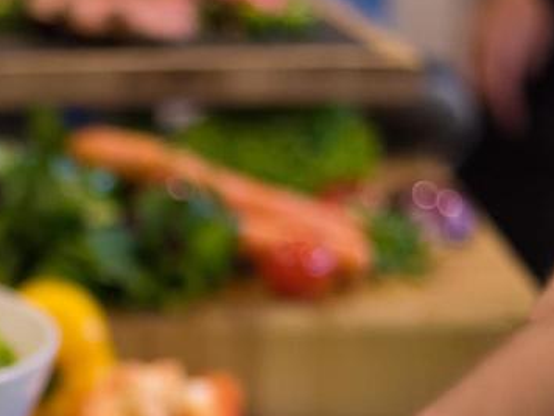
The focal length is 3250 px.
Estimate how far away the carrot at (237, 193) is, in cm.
195.4
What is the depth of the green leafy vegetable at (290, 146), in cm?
210.4
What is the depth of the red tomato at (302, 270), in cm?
188.0
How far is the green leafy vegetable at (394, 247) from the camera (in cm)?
195.4
